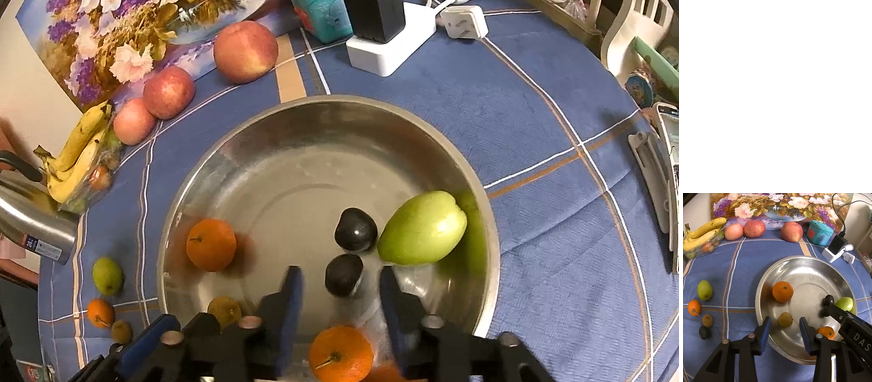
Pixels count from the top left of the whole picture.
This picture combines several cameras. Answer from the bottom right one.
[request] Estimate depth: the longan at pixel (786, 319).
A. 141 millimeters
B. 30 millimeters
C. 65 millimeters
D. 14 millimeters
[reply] A
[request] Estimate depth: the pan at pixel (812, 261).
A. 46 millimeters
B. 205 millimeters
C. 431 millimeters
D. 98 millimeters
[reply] B
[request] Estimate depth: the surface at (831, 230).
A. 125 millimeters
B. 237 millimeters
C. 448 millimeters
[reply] B
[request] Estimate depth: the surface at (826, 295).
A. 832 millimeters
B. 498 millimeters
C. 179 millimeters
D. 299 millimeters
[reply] C
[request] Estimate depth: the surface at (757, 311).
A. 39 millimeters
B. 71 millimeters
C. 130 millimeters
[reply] C
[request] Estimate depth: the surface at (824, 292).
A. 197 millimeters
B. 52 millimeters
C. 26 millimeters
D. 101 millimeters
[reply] A
